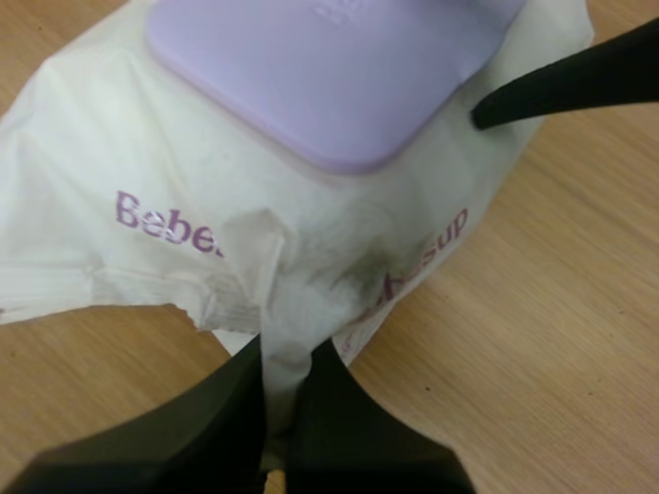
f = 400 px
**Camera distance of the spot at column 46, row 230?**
11.7 centimeters.

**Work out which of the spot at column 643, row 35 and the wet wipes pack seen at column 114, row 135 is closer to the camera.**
The spot at column 643, row 35.

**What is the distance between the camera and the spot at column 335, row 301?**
9.6 centimeters.

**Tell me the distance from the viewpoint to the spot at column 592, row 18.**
25.4 centimeters.

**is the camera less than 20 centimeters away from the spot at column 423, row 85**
Yes.

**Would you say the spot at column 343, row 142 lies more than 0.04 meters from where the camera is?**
Yes.

